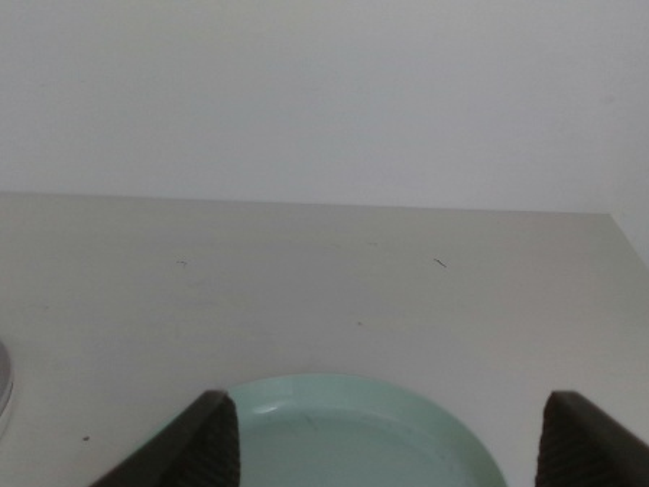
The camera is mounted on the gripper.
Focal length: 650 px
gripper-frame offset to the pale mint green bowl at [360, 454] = 0 centimeters to the left, 14 centimeters down and 18 centimeters forward
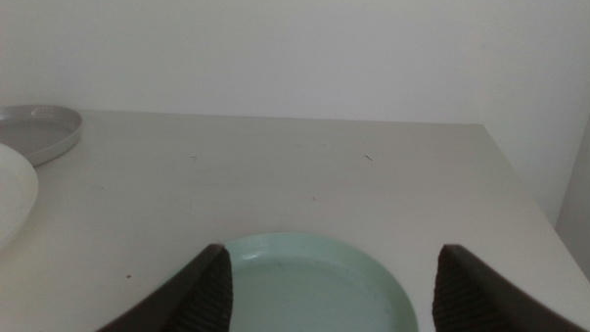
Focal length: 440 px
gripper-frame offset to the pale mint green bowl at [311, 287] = 1 centimeter to the left, 14 centimeters down and 19 centimeters forward
